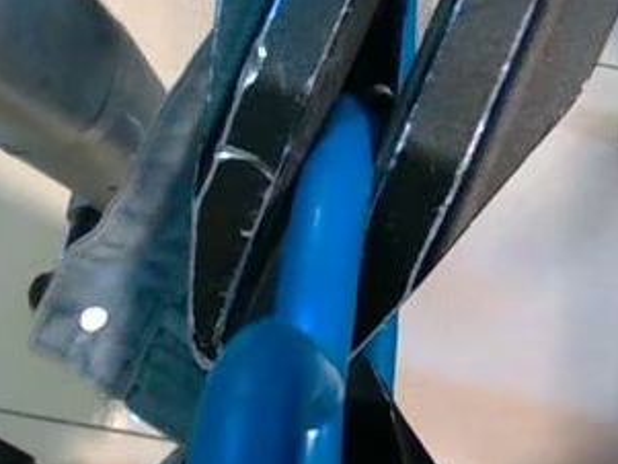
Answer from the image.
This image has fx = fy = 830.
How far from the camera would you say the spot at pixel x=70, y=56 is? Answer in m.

0.412

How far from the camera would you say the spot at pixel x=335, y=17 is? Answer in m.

0.082

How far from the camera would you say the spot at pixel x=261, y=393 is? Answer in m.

0.066

